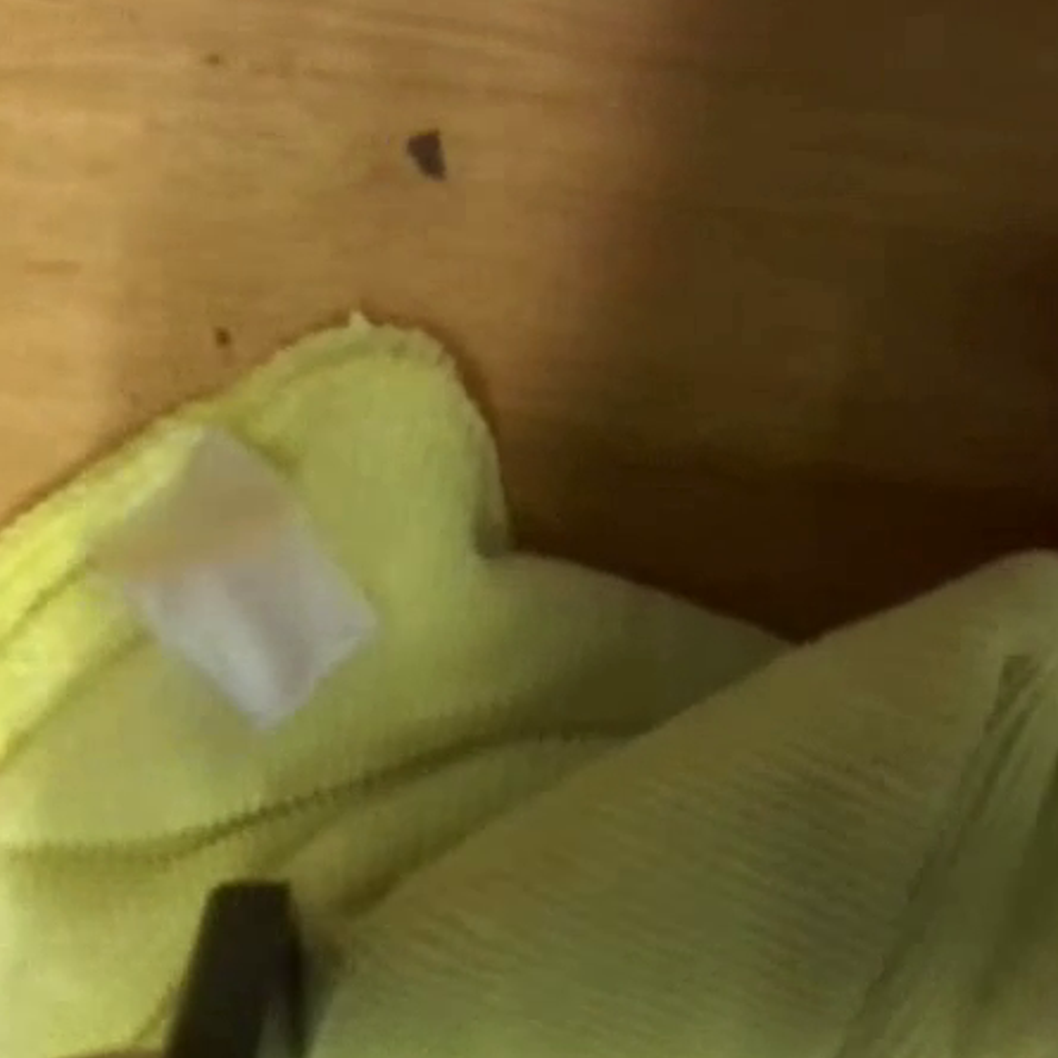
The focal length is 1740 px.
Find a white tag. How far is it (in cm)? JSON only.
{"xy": [222, 569], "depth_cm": 17.4}
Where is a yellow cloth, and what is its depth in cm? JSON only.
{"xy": [771, 907], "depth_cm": 15.8}
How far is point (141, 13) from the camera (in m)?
0.160
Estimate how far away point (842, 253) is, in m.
0.164
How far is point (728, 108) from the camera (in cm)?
15.9
